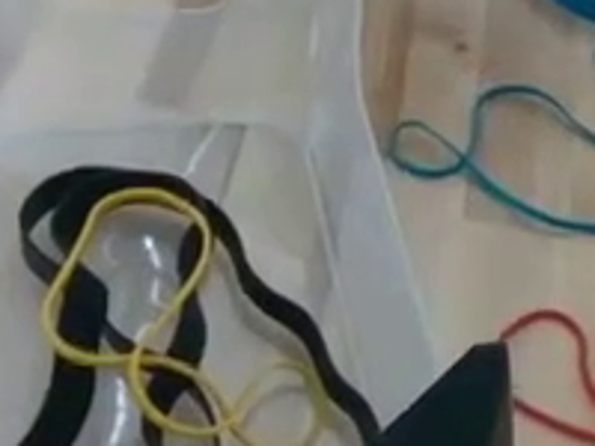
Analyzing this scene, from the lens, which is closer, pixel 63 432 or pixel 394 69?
pixel 63 432

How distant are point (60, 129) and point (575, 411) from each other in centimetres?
21.0

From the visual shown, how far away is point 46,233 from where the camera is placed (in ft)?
1.11

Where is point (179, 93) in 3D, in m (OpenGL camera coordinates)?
(-0.043, 0.050, -0.388)

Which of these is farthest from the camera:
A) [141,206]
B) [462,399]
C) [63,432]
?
[141,206]

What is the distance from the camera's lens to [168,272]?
338 mm

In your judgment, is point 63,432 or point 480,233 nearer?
point 63,432

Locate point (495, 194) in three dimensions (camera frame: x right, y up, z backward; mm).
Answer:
(79, 11, -378)

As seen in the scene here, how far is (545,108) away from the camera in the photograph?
16.11 inches

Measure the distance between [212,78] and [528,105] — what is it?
132mm

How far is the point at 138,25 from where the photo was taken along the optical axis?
0.41 metres

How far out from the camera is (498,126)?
0.40 m

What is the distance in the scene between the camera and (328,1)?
1.129 ft

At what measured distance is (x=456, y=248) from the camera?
361mm

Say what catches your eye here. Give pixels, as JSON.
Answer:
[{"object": "black band", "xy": [69, 227]}]

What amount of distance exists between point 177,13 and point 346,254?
0.446ft

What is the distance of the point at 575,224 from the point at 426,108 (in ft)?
0.26

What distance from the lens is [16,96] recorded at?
378mm
